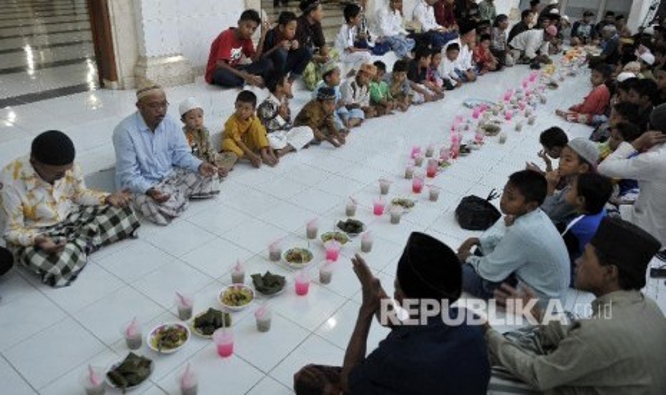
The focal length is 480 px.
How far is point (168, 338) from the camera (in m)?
2.711
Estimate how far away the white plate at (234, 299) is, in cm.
308.0
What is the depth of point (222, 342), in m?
2.668
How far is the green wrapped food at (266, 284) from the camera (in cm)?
323.2
